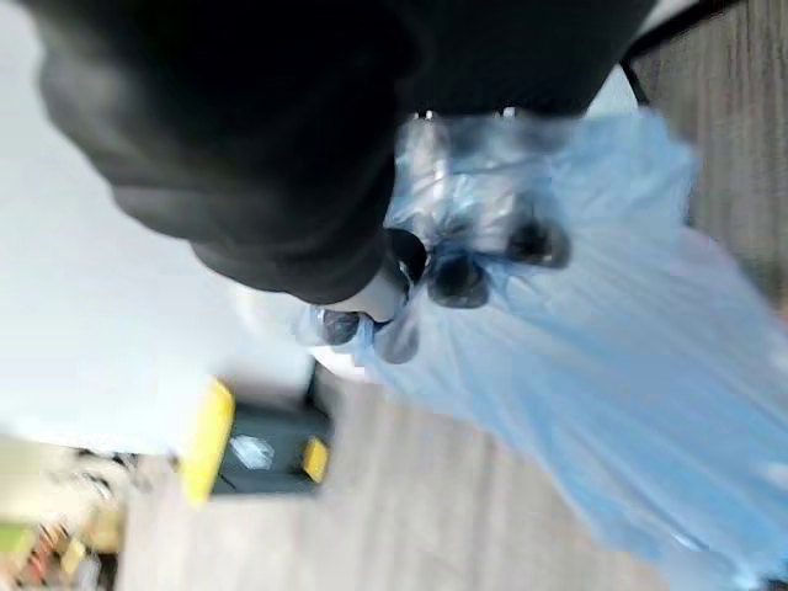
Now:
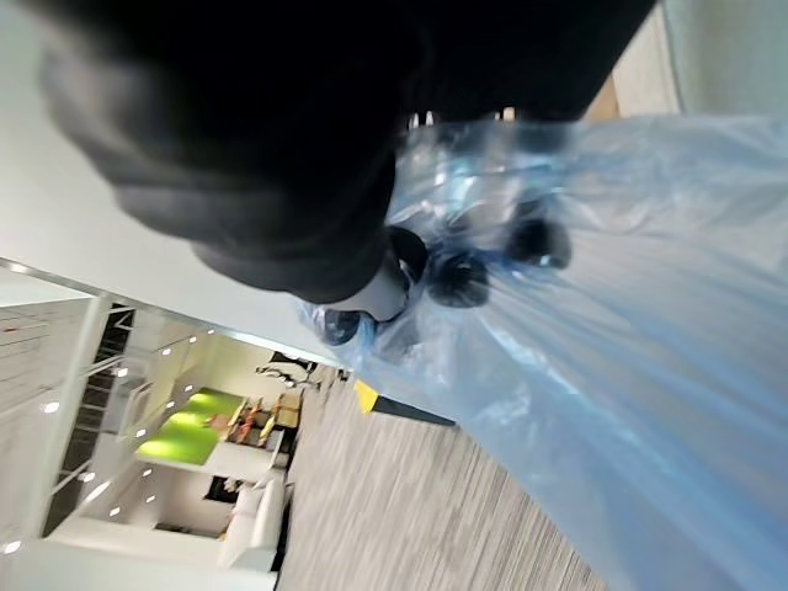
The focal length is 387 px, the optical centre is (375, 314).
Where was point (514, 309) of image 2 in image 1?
moved
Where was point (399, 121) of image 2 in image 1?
on the gripper
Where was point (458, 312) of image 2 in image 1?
moved
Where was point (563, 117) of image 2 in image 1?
on the gripper
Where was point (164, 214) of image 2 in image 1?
on the gripper
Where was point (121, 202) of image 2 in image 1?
on the gripper
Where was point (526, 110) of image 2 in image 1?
on the gripper
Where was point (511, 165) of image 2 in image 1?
moved
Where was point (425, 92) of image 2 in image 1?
on the gripper
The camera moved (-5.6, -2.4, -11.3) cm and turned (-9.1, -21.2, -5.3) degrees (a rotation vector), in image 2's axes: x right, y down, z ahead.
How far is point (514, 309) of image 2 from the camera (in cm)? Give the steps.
Match in image 1: it moved, so can't triangulate
Depth by eye: about 11.7 cm
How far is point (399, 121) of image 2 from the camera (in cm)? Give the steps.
Match in image 1: it moves with the camera, so can't triangulate
Depth by eye: about 6.7 cm
